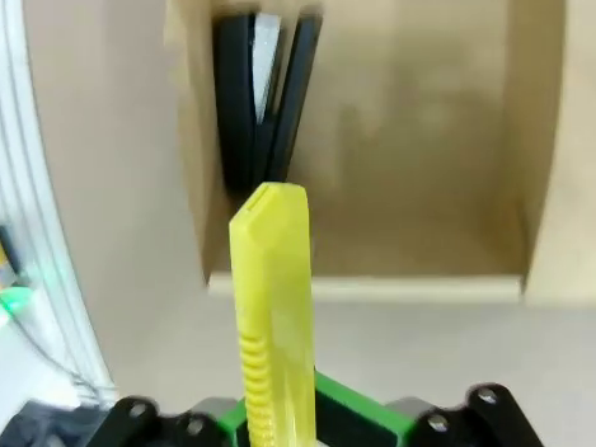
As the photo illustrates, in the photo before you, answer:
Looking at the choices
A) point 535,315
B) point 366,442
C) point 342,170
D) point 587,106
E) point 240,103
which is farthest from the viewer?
point 535,315

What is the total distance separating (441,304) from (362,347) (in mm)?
75

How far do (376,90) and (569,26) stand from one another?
0.131m

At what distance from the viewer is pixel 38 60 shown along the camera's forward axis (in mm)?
290

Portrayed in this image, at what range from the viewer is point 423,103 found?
277mm

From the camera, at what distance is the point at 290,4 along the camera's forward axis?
0.261 m

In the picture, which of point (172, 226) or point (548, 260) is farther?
point (172, 226)

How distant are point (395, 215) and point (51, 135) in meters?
0.264

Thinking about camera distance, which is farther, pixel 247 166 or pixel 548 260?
pixel 247 166

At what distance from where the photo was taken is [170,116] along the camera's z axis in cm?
30.1

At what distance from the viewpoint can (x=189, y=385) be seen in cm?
41.5

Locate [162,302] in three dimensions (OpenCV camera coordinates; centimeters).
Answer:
(-11.5, 6.7, 37.3)

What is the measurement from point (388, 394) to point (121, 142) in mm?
308

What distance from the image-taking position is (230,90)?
10.50 inches

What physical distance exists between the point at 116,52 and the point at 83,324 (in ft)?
1.395

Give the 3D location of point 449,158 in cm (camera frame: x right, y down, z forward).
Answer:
(10.0, -4.4, 29.1)

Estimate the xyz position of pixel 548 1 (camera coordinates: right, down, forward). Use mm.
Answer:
(124, -111, 187)

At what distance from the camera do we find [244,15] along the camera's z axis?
9.64 inches

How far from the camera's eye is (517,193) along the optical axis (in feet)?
0.829

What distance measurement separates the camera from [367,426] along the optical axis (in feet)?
0.372

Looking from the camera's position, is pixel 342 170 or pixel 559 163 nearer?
pixel 559 163

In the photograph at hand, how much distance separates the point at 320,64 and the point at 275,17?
0.043 m

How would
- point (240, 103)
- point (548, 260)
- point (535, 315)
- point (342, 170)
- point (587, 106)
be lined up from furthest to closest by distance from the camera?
point (535, 315), point (342, 170), point (240, 103), point (548, 260), point (587, 106)
